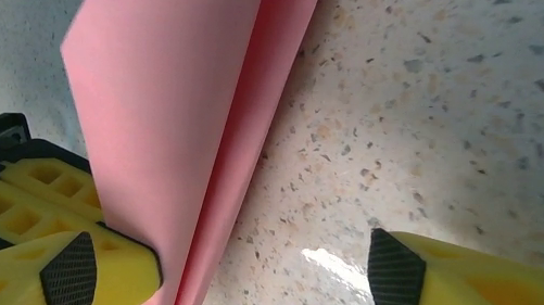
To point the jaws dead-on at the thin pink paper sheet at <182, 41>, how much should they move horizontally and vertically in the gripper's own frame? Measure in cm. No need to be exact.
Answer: left by 1 cm / up by 4 cm
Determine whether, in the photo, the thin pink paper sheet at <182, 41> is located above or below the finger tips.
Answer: above
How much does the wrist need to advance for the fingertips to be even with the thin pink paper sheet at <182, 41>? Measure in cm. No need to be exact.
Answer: 3 cm
